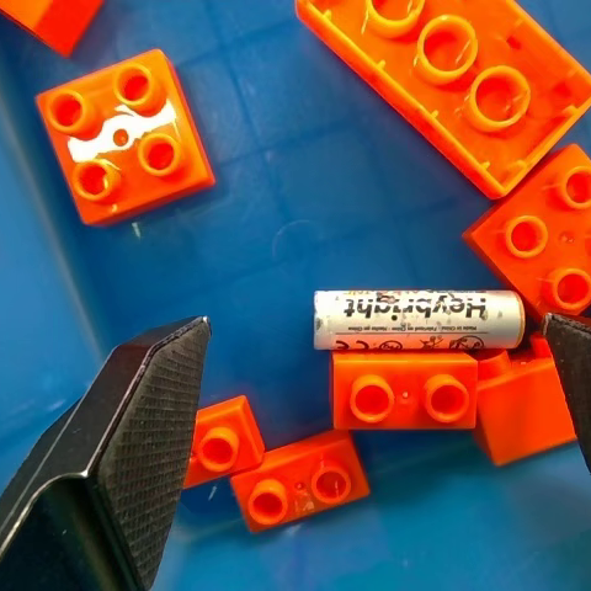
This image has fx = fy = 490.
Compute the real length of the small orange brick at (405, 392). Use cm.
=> Approx. 3.4 cm.
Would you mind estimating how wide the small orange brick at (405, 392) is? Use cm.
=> Approx. 1.8 cm.
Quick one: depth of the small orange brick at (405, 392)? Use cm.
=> Approx. 11.3 cm.
